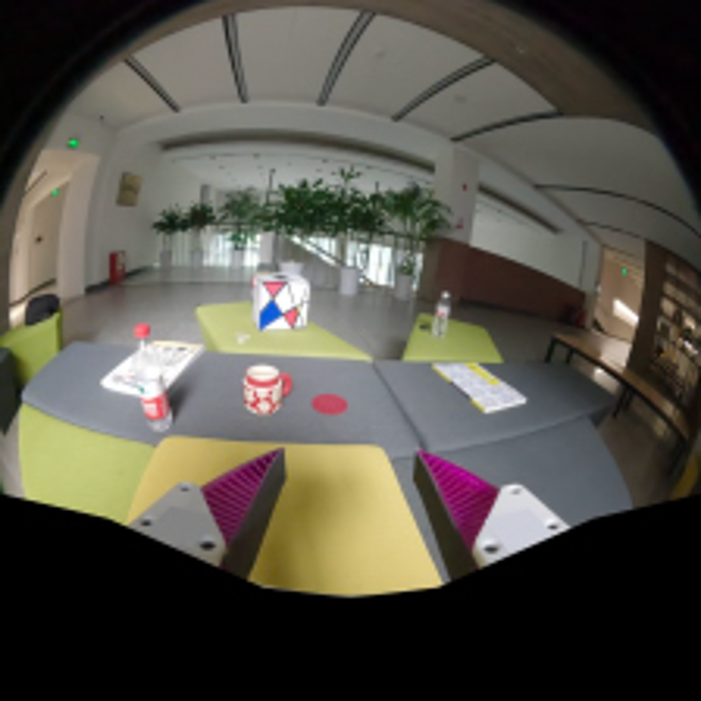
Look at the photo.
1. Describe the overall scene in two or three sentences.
A two-fingered gripper reaches toward grey and yellow padded surfaces in a bright, spacious lobby. A red and white mug, a flat red disc, bottles and printed papers are set out in front of it. Tall potted plants stand in the background near large windows.
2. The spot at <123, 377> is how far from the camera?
Approximately 57 centimetres.
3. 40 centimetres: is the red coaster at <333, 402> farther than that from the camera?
Yep.
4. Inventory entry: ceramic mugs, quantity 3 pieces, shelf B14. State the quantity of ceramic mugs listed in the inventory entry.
The entry lists 3 pieces.
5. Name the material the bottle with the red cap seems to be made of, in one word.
Plastic
